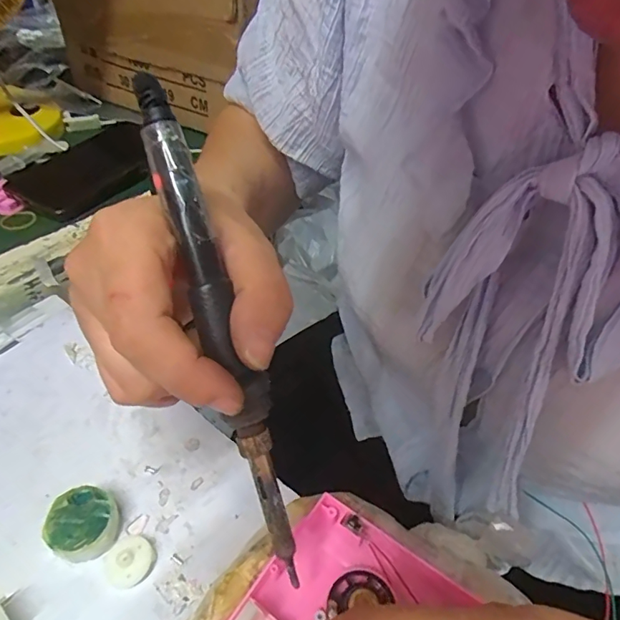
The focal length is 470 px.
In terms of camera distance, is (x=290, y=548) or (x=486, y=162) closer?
(x=290, y=548)

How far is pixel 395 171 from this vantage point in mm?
233

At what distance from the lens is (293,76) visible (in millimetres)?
303

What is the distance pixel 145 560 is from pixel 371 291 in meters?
0.180

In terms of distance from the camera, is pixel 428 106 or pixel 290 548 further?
pixel 428 106

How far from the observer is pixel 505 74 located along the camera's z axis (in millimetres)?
179

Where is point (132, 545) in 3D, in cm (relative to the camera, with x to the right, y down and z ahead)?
(-8.9, 11.8, 23.6)

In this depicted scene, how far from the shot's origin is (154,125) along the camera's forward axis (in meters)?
0.169

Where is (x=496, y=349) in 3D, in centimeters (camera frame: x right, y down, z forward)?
(8.7, 1.8, 22.0)

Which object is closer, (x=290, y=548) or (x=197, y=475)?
(x=290, y=548)

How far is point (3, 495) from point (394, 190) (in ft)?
0.870

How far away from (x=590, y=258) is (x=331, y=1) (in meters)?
0.173

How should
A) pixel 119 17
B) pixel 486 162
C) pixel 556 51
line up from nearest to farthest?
pixel 556 51 < pixel 486 162 < pixel 119 17

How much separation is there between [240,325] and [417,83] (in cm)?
13.7

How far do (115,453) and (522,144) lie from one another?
26.5cm

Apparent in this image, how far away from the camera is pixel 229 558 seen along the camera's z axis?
0.785ft

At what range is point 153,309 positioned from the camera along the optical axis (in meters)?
0.151

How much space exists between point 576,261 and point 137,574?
24.1 cm

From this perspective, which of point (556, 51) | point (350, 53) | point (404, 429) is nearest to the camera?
point (556, 51)

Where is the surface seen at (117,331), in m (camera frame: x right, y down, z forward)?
(-0.061, 0.007, 0.150)

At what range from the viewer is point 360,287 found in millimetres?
270

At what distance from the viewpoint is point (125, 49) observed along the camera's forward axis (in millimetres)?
563

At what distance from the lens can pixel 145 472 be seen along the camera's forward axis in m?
0.270
